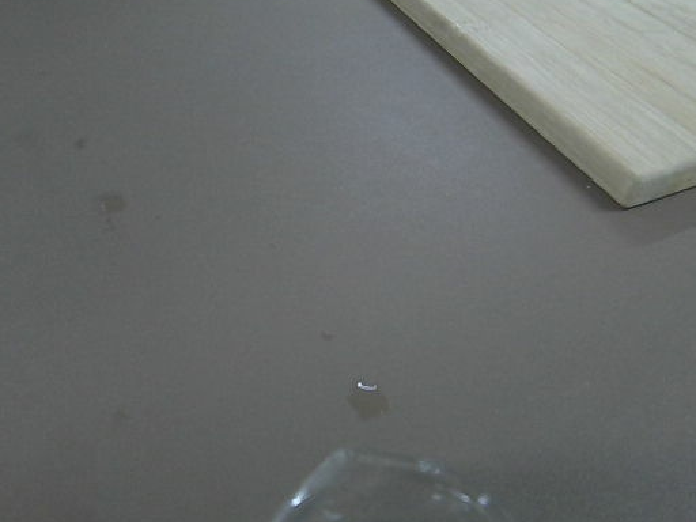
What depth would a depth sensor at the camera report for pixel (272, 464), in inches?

7.4 inches.

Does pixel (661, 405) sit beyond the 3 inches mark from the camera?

Yep.

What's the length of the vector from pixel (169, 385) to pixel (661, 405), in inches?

6.3 inches.

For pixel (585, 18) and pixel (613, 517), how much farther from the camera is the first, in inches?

6.9 inches.

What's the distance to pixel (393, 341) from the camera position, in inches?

8.6 inches.

